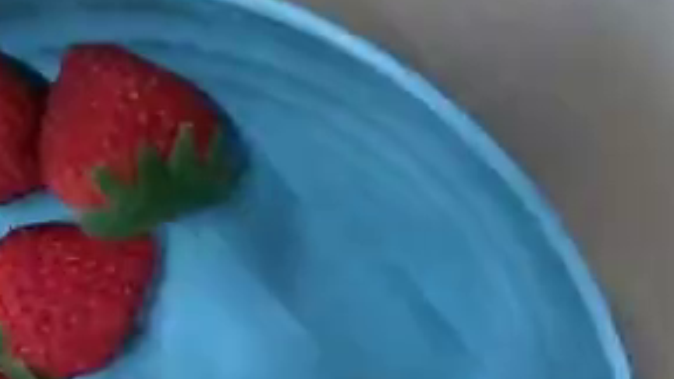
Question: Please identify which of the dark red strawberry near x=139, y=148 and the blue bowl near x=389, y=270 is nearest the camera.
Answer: The dark red strawberry.

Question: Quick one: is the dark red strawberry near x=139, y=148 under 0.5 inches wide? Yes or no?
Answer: No.

